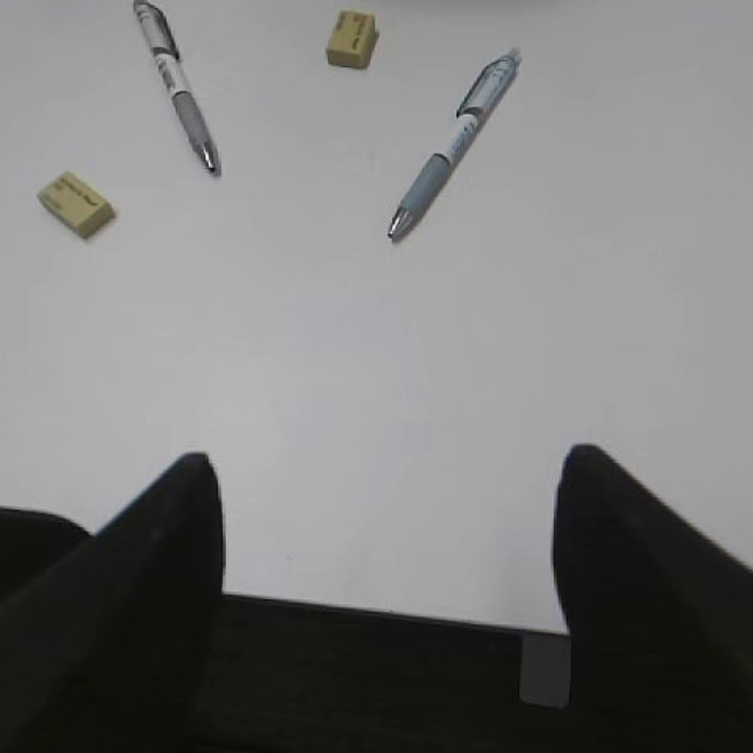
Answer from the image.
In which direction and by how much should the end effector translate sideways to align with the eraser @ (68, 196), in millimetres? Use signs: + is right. -157
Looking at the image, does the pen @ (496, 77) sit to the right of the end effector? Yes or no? yes
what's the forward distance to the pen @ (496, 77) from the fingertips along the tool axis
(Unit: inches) 14
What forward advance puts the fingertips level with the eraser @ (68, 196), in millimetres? 290
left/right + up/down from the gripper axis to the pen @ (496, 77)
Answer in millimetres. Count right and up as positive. 64, 32
